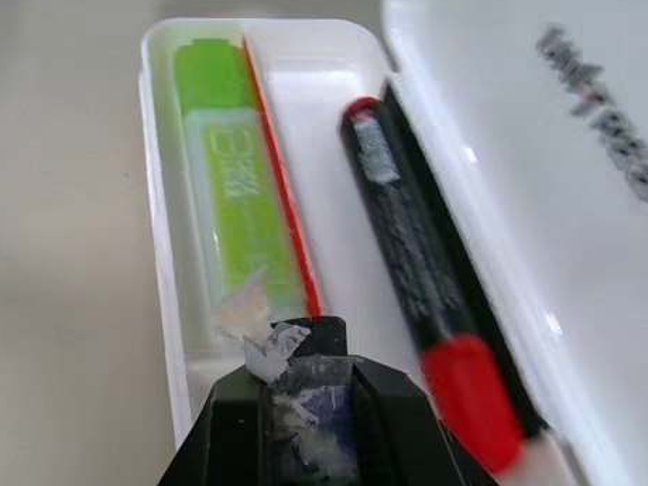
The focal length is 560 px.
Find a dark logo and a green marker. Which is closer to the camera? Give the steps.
Dark logo: at (628, 151), depth ≈ 10.6 cm
Green marker: at (246, 240), depth ≈ 14.1 cm
Compare the depths: 10.6 < 14.1
Closer: dark logo
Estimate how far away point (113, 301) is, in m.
0.153
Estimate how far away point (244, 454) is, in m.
0.065
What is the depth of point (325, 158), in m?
0.179
